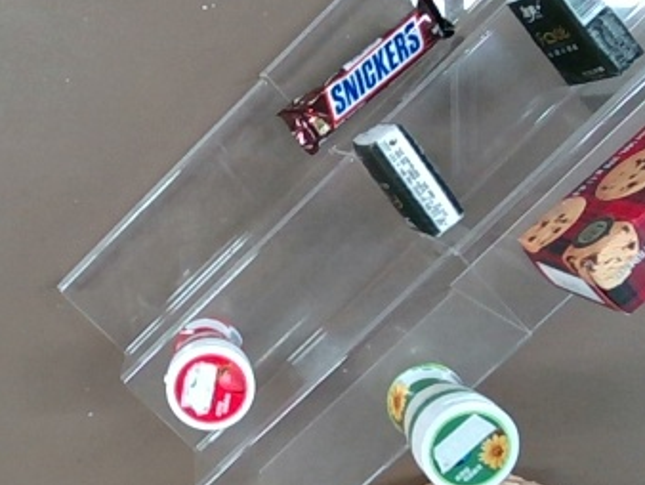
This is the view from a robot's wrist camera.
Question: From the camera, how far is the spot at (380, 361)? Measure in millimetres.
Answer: 498mm

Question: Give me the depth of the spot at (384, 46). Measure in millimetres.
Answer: 509mm

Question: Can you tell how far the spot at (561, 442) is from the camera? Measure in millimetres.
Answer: 657mm

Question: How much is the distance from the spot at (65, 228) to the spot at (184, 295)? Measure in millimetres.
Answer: 107mm

